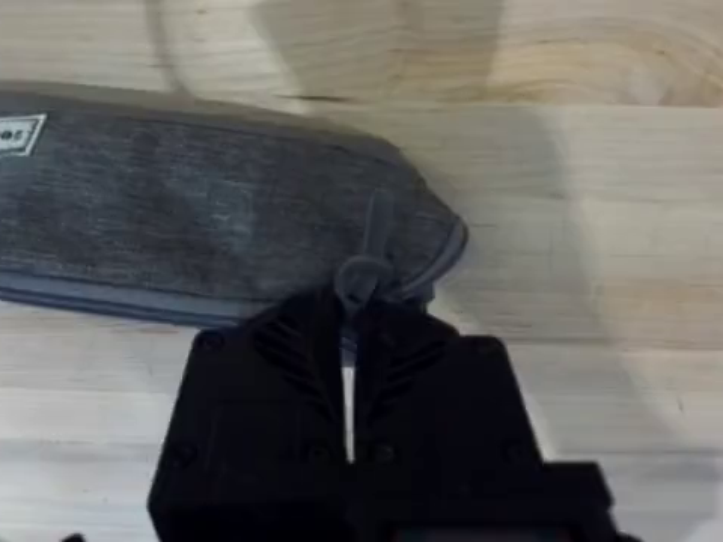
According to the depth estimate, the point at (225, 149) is 0.220 m from the camera.
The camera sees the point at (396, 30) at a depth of 0.226 m.
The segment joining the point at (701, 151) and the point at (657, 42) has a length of 0.057 m.
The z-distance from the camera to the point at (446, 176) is 0.261 m.
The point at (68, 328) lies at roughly 0.307 m from the camera.
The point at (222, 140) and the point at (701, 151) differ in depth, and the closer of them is the point at (222, 140).
